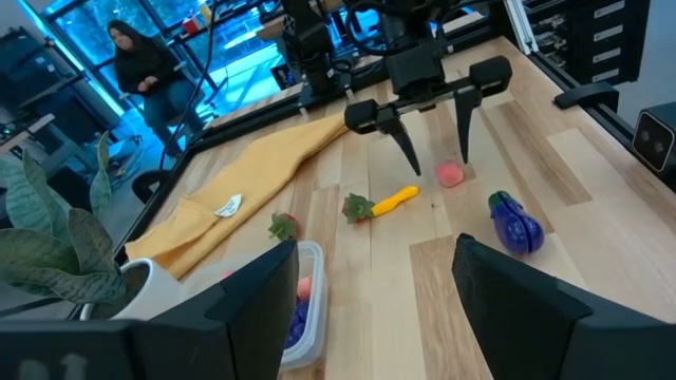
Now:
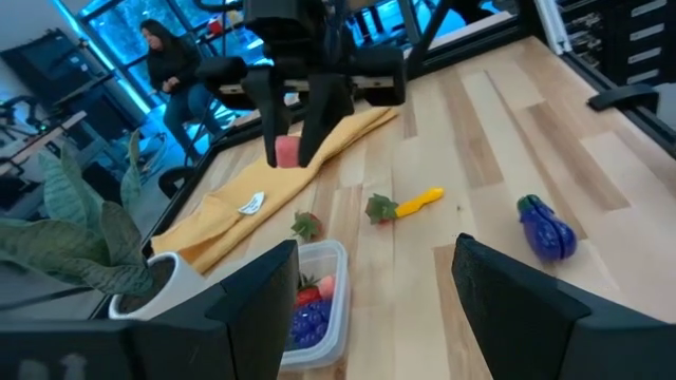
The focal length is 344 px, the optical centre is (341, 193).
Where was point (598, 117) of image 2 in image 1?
[563, 115]
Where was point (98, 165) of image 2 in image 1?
[69, 169]
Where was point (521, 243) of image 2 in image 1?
[493, 238]
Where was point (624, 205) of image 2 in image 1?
[587, 198]
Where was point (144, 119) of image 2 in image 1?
[117, 122]
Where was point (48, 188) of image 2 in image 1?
[10, 195]
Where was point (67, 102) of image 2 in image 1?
[33, 105]
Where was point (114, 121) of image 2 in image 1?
[86, 124]
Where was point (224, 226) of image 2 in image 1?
[200, 230]
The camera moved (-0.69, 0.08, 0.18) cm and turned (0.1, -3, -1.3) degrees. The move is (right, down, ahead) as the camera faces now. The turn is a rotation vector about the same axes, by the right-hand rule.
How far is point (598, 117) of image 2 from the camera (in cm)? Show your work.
Same point in image 1: (563, 115)
Lens distortion: small
Corrected for the turn = (563, 115) rotated by (-0.1, 3, 1.3) degrees = (591, 118)
Shift in x = 591 - 598 = -7 px, too small to triangulate
Estimated depth ~ 39.7 cm
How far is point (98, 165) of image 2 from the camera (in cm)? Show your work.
Same point in image 1: (69, 169)
Lens distortion: small
Corrected for the turn = (69, 169) rotated by (-0.1, 3, 1.3) degrees = (98, 165)
Shift in x = 98 - 98 = 0 px, too small to triangulate
Estimated depth ~ 339.8 cm
